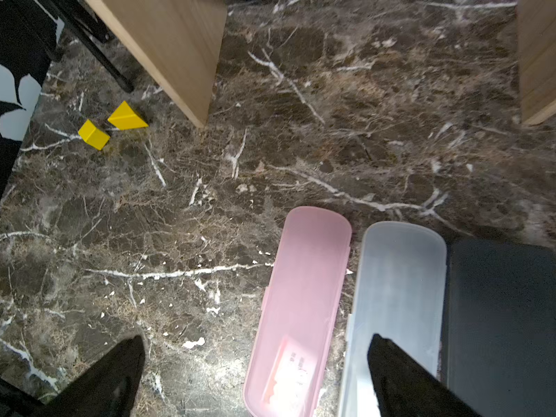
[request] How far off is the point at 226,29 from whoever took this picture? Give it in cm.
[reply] 38.2 centimeters
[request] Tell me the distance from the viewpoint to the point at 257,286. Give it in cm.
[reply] 28.0 centimeters
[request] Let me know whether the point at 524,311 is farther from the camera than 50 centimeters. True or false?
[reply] False
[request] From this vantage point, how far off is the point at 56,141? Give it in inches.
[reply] 15.9 inches
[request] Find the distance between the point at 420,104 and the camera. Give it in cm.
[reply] 29.8 centimeters
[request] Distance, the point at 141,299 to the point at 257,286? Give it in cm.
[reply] 16.8 centimeters
